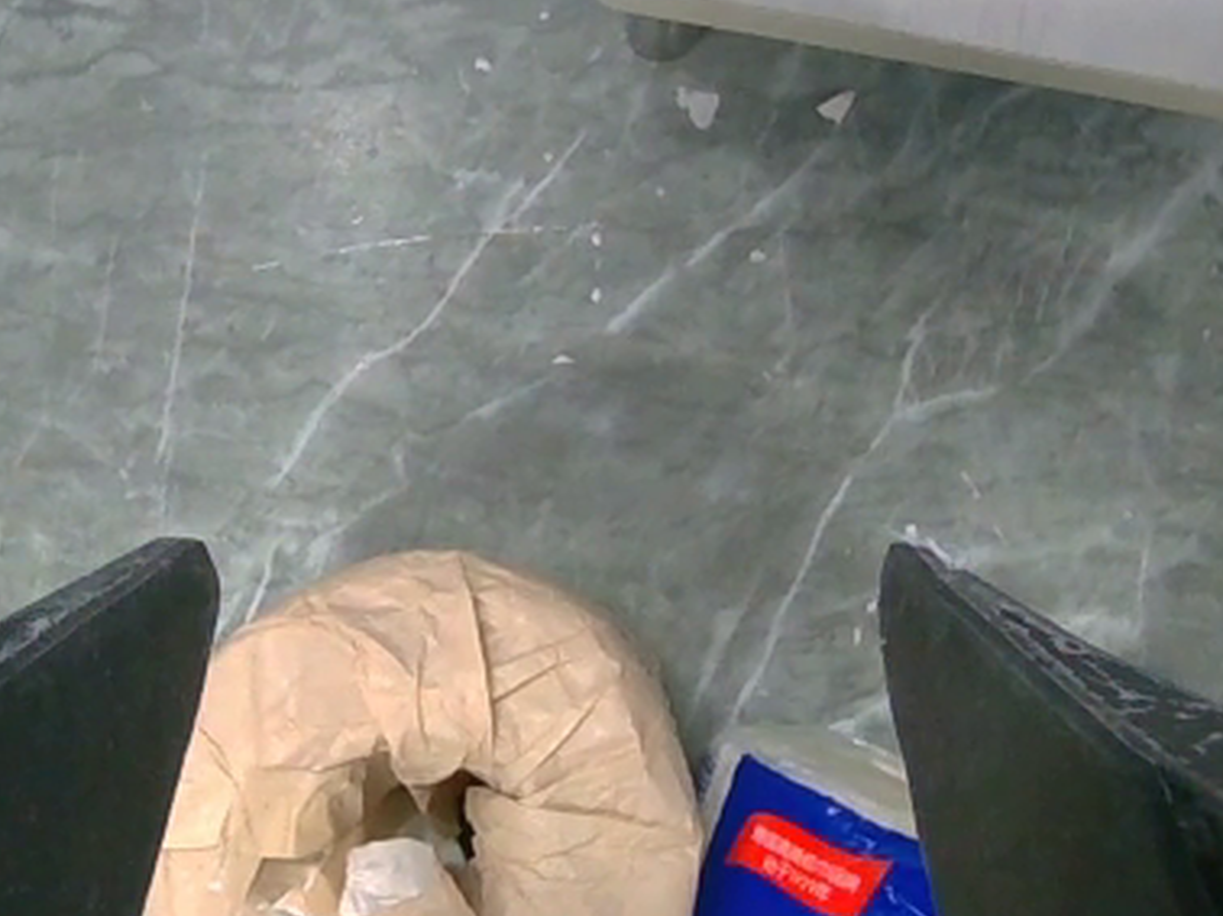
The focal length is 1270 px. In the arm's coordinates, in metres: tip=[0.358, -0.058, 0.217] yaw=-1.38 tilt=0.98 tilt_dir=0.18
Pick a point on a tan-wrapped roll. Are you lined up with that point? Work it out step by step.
Tan-wrapped roll: pixel (418, 681)
Spot straight below the gripper: (599, 569)
Error right in the picture ≈ -0.032 m
Error up in the picture ≈ -0.020 m
Picture right, in the arm's axes = (cos(yaw), sin(yaw)) = (cos(-1.38), sin(-1.38)) = (0.190, -0.982)
Picture up, in the arm's axes = (-sin(yaw), cos(yaw)) = (0.982, 0.190)
Move = error right * picture right + error up * picture up = -0.032 * (0.190, -0.982) + (-0.020) * (0.982, 0.190) = (-0.026, 0.028) m
Goal = tip + move = (0.358, -0.058) + (-0.026, 0.028) = (0.332, -0.030) m
Distance to move = sqrt((-0.026)^2 + 0.028^2) = 0.038 m
Lined up (within 0.02 m)? 0.038 >= 0.02, so no
